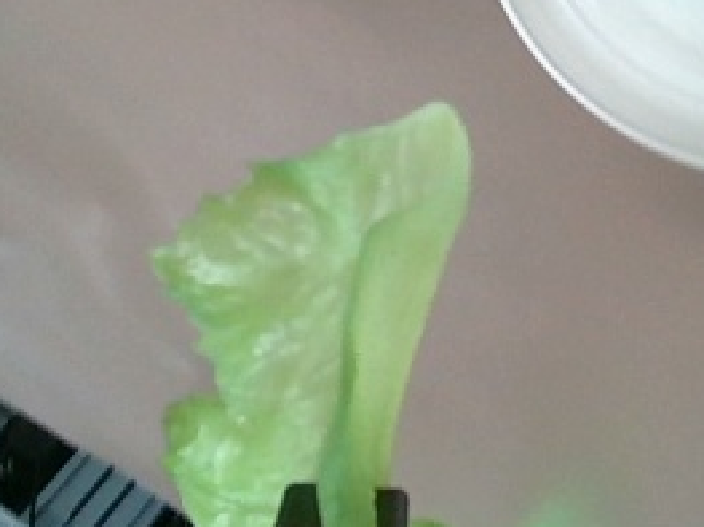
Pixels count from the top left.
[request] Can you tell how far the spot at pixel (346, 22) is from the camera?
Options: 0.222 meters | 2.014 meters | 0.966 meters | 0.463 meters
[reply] 0.463 meters
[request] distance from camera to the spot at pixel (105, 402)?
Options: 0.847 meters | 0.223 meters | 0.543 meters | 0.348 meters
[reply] 0.847 meters
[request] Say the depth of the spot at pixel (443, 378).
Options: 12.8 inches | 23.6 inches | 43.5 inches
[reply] 23.6 inches
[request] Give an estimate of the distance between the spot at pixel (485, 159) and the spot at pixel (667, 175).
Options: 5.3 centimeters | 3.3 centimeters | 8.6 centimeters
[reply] 8.6 centimeters
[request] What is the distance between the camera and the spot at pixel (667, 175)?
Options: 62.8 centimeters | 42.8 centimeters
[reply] 42.8 centimeters
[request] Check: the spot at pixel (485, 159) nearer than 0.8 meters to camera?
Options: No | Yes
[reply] Yes
